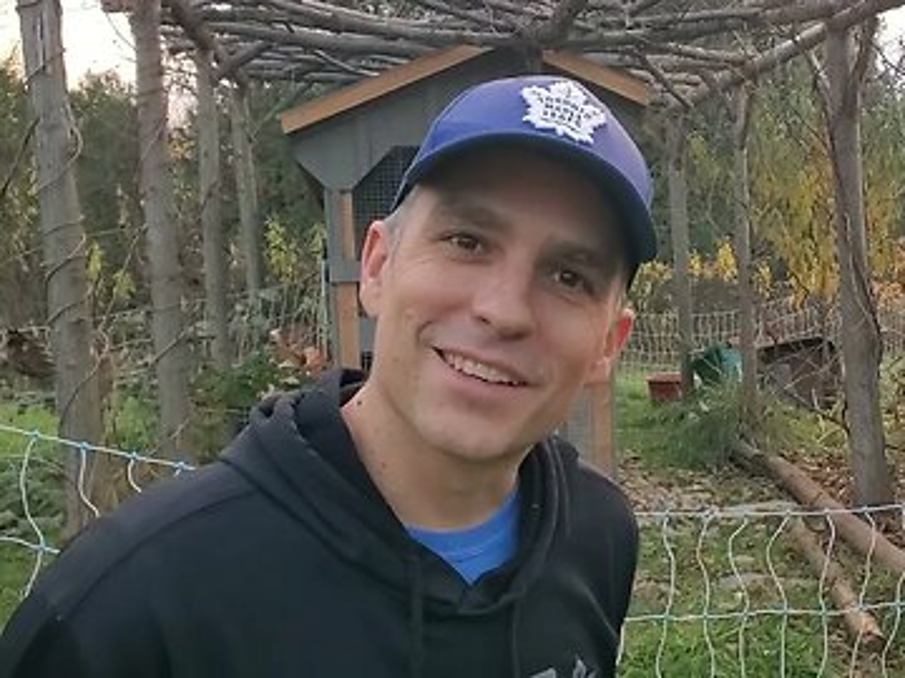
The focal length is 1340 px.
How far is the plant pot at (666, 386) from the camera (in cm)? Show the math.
Opposite edges: (647, 387), (681, 387)
Real span ~ 27.4 cm
Span in pixels = 681 - 647 = 34 px
Distance = focal length * real span / span in pixels = 1340 * 27.4 / 34 = 1079.9 cm
